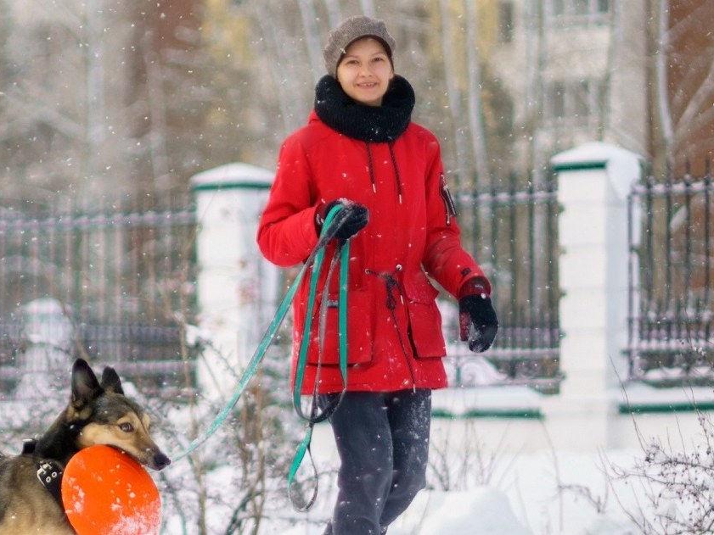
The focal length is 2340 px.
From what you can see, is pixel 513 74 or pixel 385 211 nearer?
pixel 385 211

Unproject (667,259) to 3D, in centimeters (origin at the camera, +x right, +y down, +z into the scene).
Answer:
(234, -6, 1770)

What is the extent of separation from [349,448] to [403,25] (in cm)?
3599

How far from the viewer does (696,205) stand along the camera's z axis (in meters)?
43.0

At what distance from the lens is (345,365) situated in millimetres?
7571

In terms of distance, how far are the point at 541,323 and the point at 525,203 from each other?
0.95m

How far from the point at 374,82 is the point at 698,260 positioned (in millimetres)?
38757

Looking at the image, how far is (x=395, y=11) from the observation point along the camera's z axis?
4349 centimetres

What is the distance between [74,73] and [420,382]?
143 feet

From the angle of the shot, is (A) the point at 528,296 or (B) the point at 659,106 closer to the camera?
(A) the point at 528,296

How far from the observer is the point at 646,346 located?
692 inches

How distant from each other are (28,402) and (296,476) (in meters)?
1.85

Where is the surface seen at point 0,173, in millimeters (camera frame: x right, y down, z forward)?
(-8102, -2142, 53045)

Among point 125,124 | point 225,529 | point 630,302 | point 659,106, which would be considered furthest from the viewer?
point 125,124

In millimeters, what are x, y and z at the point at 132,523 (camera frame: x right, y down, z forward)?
(-720, 821, 7484)

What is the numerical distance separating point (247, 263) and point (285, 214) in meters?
9.44

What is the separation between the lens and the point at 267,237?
7867 mm

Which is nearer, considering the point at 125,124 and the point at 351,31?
the point at 351,31

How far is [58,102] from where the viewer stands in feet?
166

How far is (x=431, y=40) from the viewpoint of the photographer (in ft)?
144

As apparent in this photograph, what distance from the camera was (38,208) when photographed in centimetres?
5135

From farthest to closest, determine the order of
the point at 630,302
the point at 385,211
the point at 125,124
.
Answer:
the point at 125,124
the point at 630,302
the point at 385,211

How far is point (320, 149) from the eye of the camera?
310 inches
